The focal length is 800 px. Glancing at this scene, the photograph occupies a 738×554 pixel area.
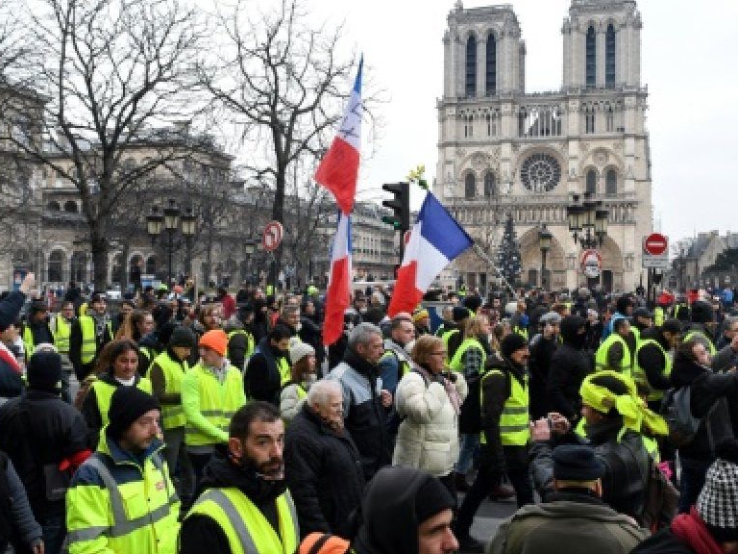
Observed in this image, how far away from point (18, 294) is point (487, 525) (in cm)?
438

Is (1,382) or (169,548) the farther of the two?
(1,382)

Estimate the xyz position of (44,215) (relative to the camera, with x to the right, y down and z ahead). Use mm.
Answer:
(-22273, -4197, 55992)

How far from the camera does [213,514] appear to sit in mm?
2825

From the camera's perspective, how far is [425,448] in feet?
18.1

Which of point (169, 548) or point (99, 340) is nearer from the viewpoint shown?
point (169, 548)

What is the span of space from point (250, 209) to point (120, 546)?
43.3 m

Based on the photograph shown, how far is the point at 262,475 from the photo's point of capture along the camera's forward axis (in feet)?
9.83

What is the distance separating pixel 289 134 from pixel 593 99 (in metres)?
63.9

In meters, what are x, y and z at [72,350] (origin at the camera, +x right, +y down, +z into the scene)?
(-3.76, 0.93, 10.33)

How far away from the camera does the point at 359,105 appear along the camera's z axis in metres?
7.98

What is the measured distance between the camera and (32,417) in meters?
4.92

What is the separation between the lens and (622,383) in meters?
4.33

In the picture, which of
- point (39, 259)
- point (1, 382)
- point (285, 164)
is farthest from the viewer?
point (39, 259)

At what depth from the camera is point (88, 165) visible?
68.1 ft

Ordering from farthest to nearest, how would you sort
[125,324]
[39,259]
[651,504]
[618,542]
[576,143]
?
[576,143], [39,259], [125,324], [651,504], [618,542]

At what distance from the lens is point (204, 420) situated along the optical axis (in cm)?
600

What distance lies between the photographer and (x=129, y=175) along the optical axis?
69.2ft

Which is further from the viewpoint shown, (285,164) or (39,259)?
(39,259)

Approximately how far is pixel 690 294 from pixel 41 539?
16372mm

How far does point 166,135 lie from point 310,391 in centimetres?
1850

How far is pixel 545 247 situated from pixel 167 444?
16935 millimetres

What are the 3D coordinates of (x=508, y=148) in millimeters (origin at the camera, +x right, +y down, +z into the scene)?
(13909, -12756, 79058)
